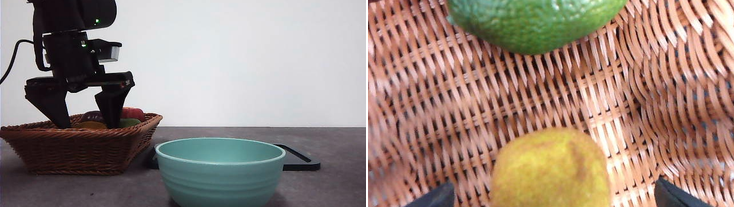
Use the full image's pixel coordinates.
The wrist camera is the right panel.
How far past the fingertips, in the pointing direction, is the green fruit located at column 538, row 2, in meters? Still 0.016 meters.
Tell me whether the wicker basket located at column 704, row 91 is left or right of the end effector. I'm going with right.
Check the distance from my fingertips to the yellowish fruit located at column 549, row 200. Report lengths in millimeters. My estimate: 13 millimeters.
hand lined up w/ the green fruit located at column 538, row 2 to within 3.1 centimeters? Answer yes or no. no
